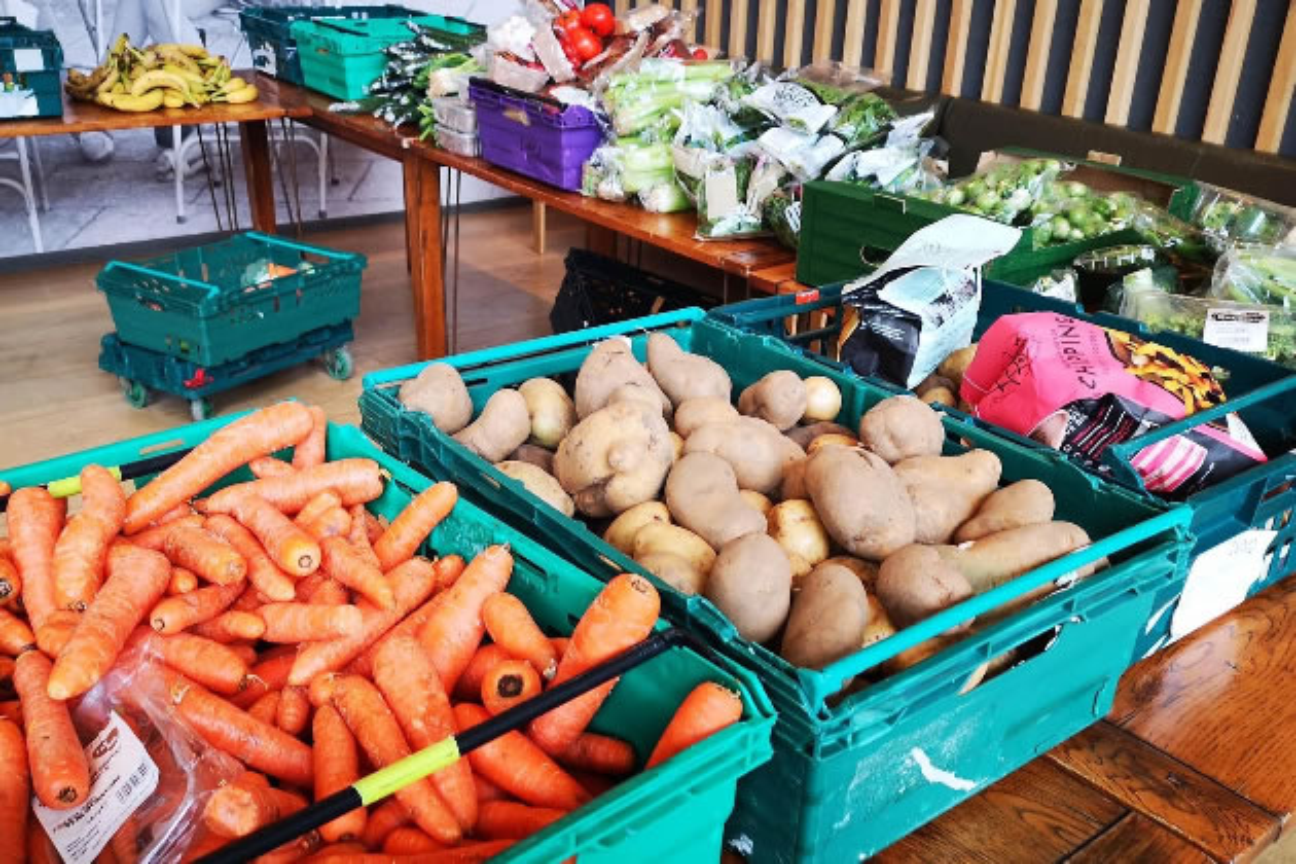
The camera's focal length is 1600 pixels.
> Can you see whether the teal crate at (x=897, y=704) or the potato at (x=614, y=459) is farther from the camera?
the potato
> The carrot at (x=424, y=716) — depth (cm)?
112.3 cm
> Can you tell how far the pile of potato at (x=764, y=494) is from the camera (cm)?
135.1 cm
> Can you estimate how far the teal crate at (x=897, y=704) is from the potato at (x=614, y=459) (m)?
0.359 m
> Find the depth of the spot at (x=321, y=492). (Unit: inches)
51.3 in
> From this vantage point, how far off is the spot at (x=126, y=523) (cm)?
129.9 cm
